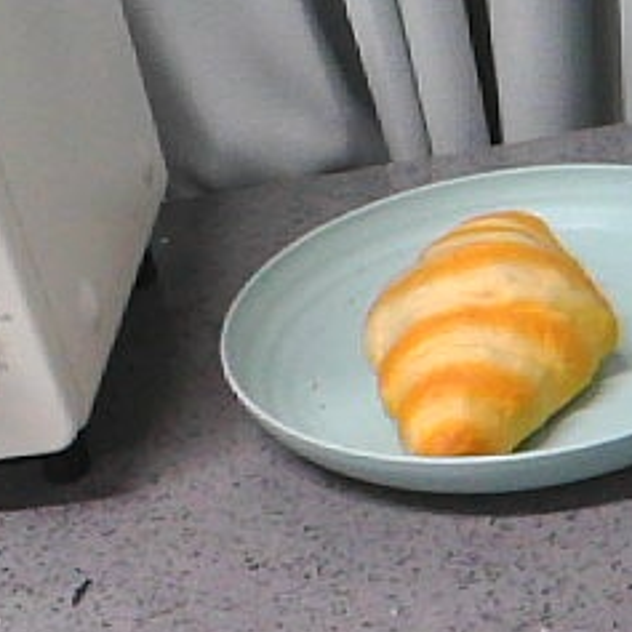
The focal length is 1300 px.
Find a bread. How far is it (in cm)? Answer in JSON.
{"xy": [492, 332], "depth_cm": 40.5}
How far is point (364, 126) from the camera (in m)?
0.65
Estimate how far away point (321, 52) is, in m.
0.62
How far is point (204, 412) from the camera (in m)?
0.47
